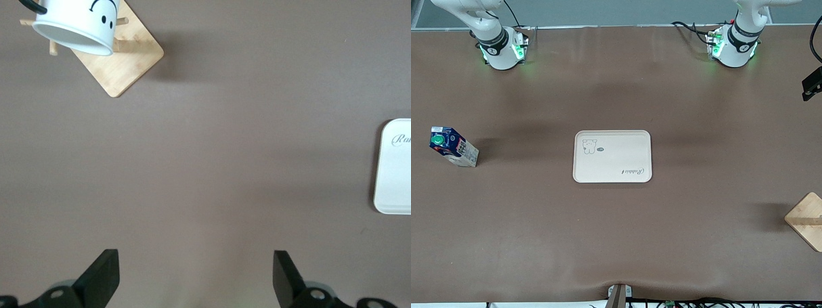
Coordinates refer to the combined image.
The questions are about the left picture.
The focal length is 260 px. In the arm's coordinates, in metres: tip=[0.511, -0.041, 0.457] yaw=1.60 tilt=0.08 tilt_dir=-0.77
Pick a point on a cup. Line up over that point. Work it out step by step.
Cup: at (78, 23)
Going straight down, the gripper lands at: (220, 162)
Offset right in the image ≈ -0.155 m
Offset up in the image ≈ 0.210 m
Image right, in the arm's axes = (cos(yaw), sin(yaw)) = (cos(1.60), sin(1.60)) = (-0.029, 1.000)
Image up, in the arm's axes = (-sin(yaw), cos(yaw)) = (-1.000, -0.029)
Move = offset right · image right + offset up · image up = -0.155 · (-0.029, 1.000) + 0.210 · (-1.000, -0.029) = (-0.206, -0.161) m
New position = tip + move = (0.511, -0.041) + (-0.206, -0.161) = (0.305, -0.202) m
Length of the move = √((-0.206)² + (-0.161)²) = 0.261 m
Lined up before moving (within 0.02 m)? 0.261 ≥ 0.02, so no
